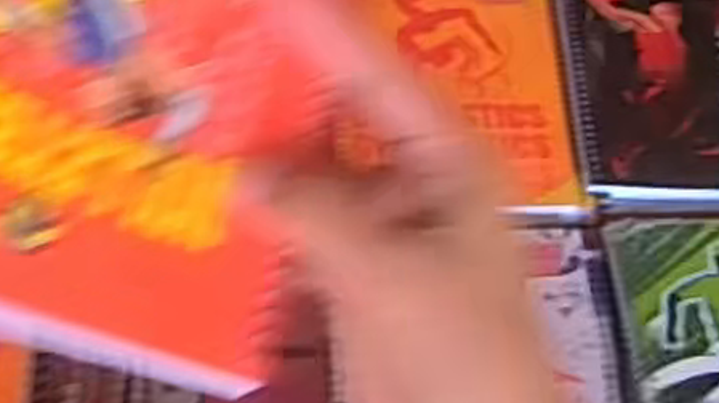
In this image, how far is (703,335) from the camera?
692 mm

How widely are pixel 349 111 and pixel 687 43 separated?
51.3 cm

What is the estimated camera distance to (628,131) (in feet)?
2.485

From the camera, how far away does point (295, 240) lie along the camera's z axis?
34.0 cm

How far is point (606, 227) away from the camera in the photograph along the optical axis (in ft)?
2.398

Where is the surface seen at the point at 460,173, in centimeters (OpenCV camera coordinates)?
(3.0, -0.8, 34.8)

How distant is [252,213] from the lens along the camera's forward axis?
0.342 meters

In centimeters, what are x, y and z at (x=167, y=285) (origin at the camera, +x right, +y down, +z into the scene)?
(-5.5, 2.4, 34.7)

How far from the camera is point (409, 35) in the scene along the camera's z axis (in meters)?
0.809

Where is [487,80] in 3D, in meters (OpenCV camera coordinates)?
(0.085, -0.081, 0.787)

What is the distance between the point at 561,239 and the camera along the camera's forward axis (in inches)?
28.37

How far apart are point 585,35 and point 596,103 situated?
0.061m

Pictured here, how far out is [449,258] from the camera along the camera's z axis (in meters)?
0.338

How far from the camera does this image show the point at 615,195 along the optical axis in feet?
2.439
